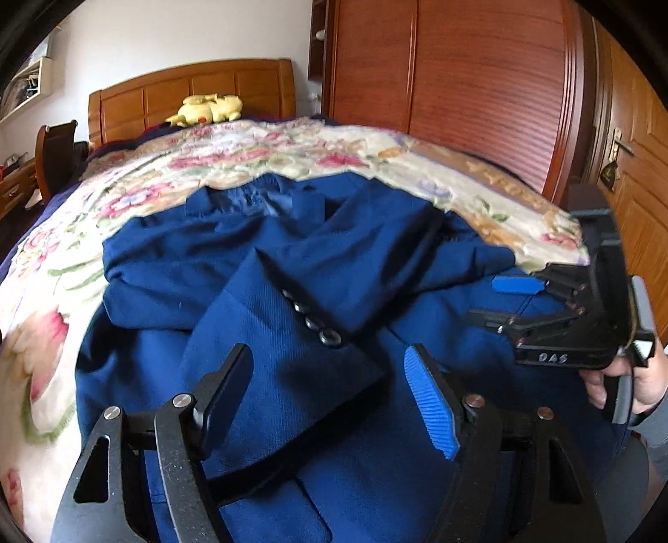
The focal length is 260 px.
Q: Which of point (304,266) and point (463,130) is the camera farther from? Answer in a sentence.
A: Point (463,130) sits farther back.
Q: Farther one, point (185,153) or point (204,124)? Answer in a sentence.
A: Point (204,124) is farther.
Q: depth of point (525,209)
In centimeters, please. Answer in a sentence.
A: I'd estimate 46.3 cm.
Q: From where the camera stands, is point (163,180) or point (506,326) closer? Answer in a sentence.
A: Point (506,326) is nearer the lens.
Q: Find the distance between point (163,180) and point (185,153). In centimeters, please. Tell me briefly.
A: ~41.9 cm
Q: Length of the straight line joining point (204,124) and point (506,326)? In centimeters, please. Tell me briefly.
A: Best guess: 158.7 cm.
